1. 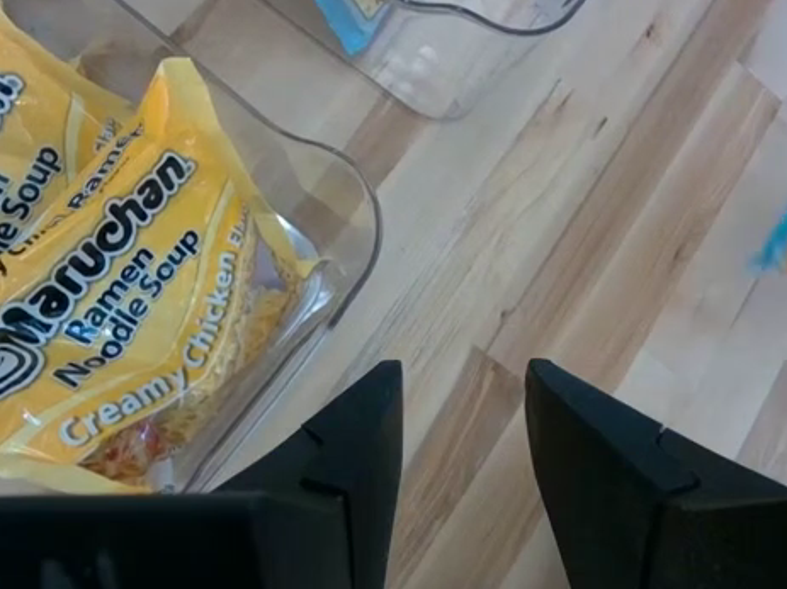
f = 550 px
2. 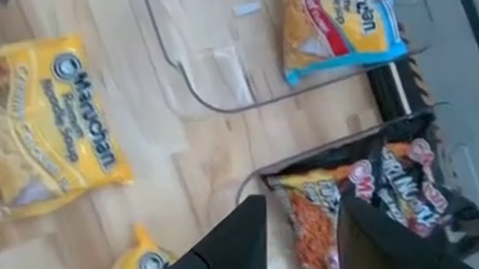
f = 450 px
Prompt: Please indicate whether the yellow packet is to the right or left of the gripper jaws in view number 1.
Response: left

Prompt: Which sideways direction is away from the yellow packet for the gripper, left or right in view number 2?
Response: right

